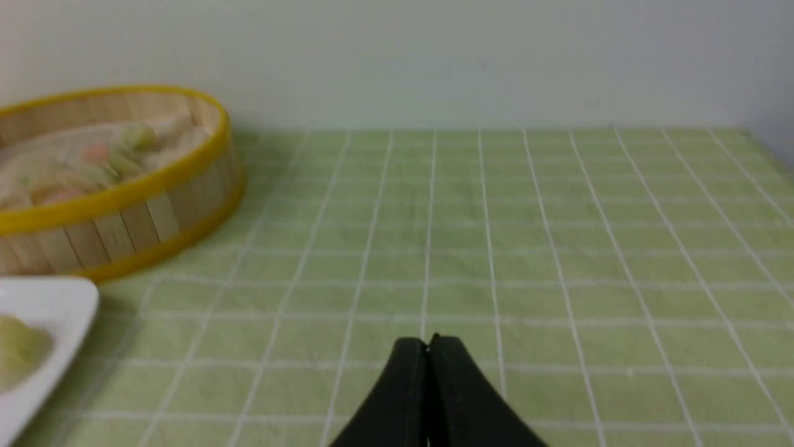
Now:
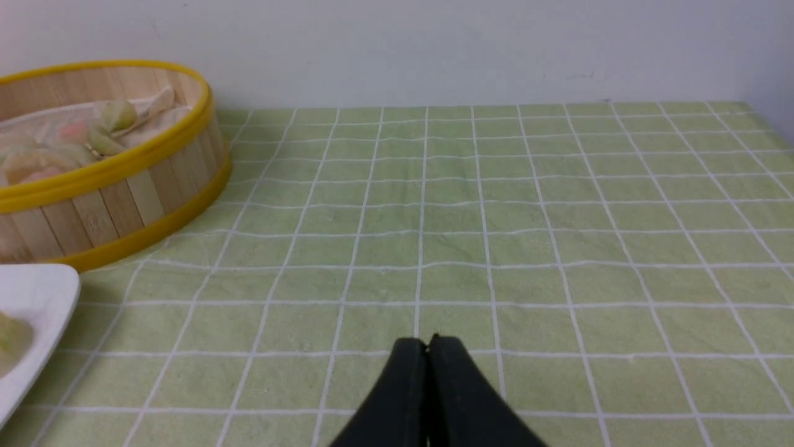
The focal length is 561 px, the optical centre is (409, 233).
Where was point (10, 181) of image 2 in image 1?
[33, 201]
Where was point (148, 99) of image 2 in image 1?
[166, 121]
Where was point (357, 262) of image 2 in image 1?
[366, 278]
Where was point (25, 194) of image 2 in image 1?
[50, 209]
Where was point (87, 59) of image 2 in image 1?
[109, 84]
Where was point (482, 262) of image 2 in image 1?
[487, 280]
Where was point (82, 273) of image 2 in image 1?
[100, 286]
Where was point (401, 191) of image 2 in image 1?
[409, 211]
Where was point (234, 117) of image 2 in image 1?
[249, 140]
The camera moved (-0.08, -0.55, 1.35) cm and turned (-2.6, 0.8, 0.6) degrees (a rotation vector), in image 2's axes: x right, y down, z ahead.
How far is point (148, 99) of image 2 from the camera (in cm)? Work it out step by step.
In image 1: (166, 121)
Lens distortion: small
With the camera's turn undone = (166, 121) rotated by (2.6, -0.8, -0.6) degrees = (153, 96)
Parallax in x = 153 - 148 = 5 px, too small to triangulate
Depth ≈ 55.7 cm
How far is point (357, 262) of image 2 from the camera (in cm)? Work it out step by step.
In image 1: (366, 278)
Lens distortion: small
With the camera's turn undone = (366, 278) rotated by (2.6, -0.8, -0.6) degrees = (359, 253)
Parallax in y = 253 - 262 = -9 px, too small to triangulate
Depth ≈ 39.2 cm
